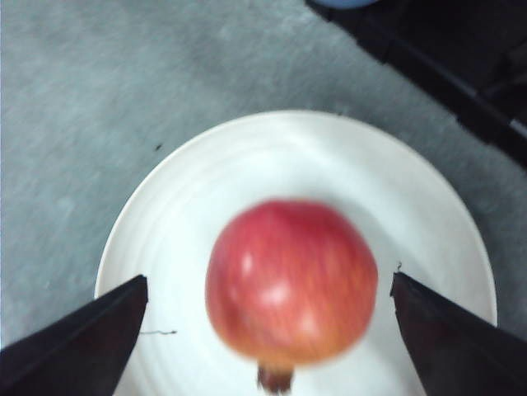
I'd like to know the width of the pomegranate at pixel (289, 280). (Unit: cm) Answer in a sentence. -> Measured across, the pomegranate at pixel (289, 280) comes to 7.7 centimeters.
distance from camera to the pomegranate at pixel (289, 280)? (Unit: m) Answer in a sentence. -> In this image, the depth of the pomegranate at pixel (289, 280) is roughly 0.144 meters.
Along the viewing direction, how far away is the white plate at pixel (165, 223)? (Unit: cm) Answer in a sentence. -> From the lens, the white plate at pixel (165, 223) is about 21.9 centimeters away.
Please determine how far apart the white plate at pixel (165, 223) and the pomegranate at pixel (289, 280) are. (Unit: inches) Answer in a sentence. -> Between the white plate at pixel (165, 223) and the pomegranate at pixel (289, 280), the distance is 4.1 inches.
